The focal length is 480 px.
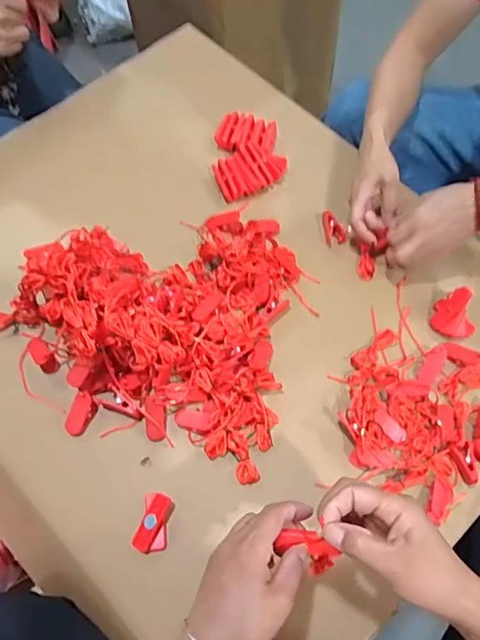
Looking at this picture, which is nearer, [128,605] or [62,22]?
[128,605]

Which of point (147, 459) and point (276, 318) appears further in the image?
point (276, 318)

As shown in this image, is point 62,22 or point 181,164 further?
point 62,22

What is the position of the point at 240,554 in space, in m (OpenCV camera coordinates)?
(0.000, 0.168, 0.319)

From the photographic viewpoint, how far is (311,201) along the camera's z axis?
27.91 inches

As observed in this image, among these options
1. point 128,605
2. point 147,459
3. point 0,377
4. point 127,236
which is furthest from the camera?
point 127,236

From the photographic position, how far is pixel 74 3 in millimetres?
1696

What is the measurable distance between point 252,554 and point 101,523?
9.38 inches

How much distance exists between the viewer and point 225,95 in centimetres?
81.3

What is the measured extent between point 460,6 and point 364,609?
759 millimetres

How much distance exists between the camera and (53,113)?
0.766 metres

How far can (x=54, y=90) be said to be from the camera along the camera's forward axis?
3.048 feet

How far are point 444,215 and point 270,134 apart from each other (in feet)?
0.988

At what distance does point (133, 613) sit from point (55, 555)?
0.118 m

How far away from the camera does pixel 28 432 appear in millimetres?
549

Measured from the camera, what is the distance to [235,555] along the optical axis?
1.052ft

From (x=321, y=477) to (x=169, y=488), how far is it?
169 millimetres

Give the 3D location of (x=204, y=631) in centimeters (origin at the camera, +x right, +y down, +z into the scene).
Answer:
(-2.5, 21.5, 30.0)

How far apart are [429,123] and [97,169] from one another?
1.640 feet

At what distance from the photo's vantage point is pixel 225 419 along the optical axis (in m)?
0.525

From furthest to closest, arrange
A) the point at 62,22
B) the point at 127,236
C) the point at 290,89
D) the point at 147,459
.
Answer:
1. the point at 62,22
2. the point at 290,89
3. the point at 127,236
4. the point at 147,459

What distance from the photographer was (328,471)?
0.513 metres

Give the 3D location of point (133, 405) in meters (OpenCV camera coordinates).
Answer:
(-0.119, 0.100, 0.542)
